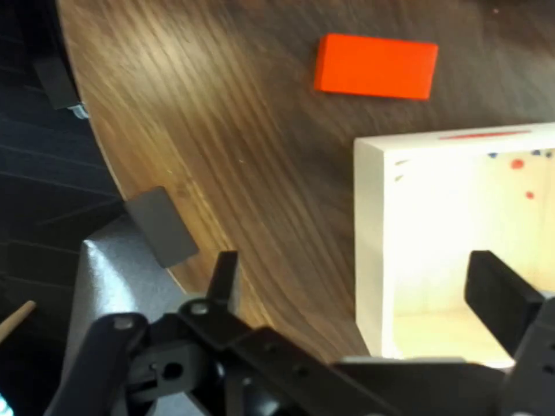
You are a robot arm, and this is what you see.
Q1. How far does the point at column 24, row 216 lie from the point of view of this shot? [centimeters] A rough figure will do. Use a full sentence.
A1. In this image, the depth of the point at column 24, row 216 is roughly 123 cm.

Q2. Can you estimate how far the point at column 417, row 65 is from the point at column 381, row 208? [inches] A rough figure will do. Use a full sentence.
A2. A string stretched from the point at column 381, row 208 to the point at column 417, row 65 would measure 3 in.

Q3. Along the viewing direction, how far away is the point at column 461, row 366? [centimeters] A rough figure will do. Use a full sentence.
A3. The estimated depth of the point at column 461, row 366 from the camera is 10 cm.

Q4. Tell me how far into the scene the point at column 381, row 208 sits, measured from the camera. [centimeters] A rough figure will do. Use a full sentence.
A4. From the viewpoint of this photo, the point at column 381, row 208 is 21 cm away.

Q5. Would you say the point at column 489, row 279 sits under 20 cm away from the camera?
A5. Yes

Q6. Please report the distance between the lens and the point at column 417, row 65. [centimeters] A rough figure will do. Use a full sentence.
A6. In camera coordinates, the point at column 417, row 65 has a depth of 22 cm.

